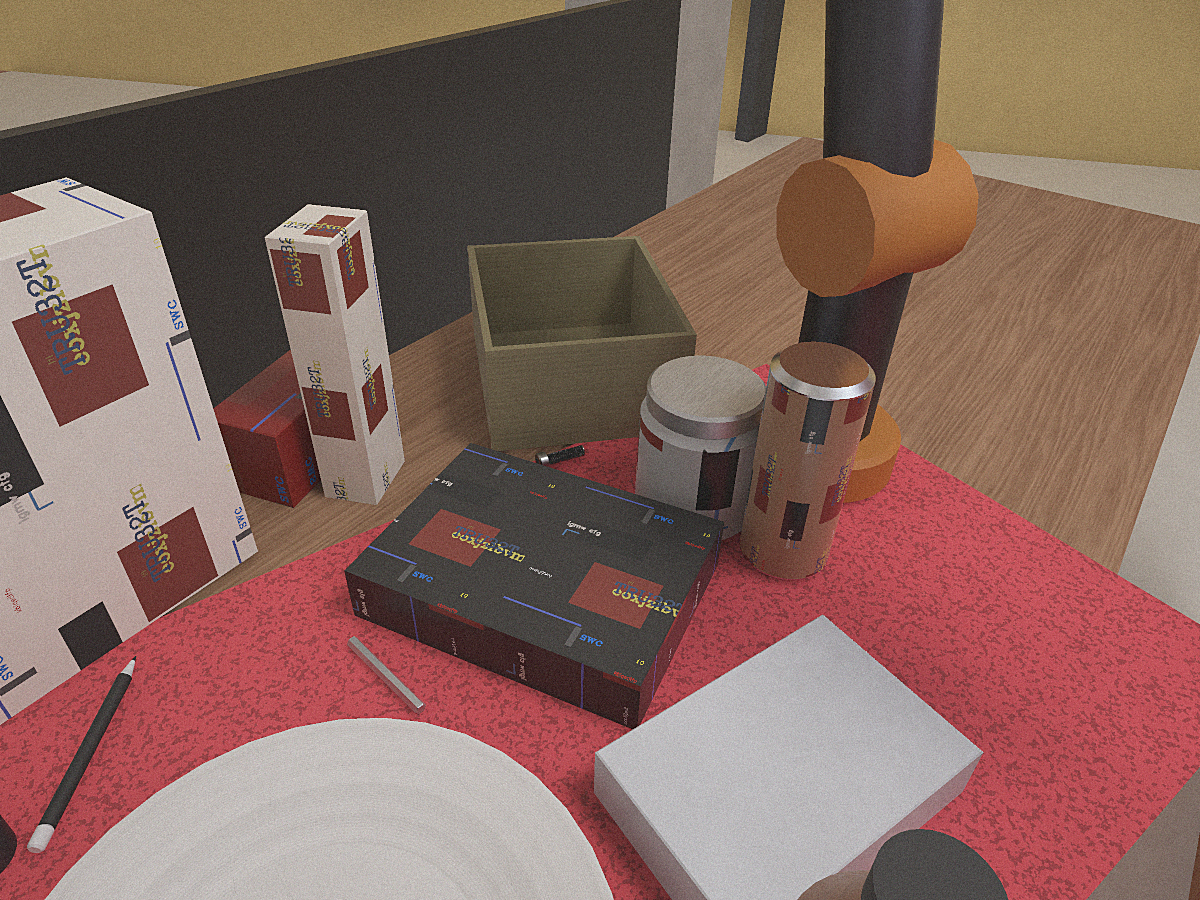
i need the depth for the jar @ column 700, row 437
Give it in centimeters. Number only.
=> 45.8
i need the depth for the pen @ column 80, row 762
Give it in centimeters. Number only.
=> 37.7
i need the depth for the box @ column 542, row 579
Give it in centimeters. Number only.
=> 43.3
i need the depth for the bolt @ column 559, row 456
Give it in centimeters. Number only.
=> 56.2
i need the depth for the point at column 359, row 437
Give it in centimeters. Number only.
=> 50.2
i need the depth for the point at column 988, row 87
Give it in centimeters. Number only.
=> 314.4
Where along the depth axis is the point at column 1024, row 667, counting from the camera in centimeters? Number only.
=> 44.1
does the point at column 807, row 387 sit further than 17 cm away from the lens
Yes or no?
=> Yes
